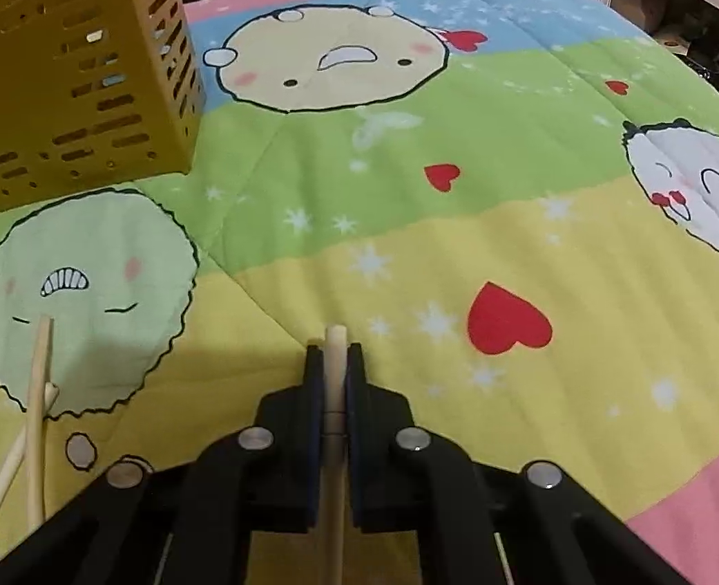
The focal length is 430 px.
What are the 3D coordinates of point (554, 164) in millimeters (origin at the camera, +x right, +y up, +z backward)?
(84, 51, -161)

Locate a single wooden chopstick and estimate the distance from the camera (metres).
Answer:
(331, 524), 0.101 metres

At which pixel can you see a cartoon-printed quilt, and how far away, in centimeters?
(537, 220), 14.6 centimeters

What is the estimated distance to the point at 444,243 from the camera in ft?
0.48

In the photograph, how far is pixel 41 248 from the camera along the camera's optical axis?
0.15 metres

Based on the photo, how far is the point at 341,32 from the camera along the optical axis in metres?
0.23

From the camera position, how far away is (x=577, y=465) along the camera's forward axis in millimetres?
104

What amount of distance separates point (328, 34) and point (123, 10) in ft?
0.49

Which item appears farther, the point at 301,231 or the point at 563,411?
the point at 301,231

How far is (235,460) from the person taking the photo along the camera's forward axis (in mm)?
69

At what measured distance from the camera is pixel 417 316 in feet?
0.43

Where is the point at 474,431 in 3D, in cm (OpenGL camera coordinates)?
(3.2, -4.0, -11.3)

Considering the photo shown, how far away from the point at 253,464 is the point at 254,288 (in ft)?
0.27

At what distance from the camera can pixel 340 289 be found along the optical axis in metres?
0.14

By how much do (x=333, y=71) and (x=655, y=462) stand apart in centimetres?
23.1

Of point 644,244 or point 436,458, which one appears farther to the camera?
point 644,244

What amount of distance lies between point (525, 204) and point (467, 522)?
12.5 cm

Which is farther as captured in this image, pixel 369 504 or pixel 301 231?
pixel 301 231

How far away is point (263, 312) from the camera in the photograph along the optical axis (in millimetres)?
139
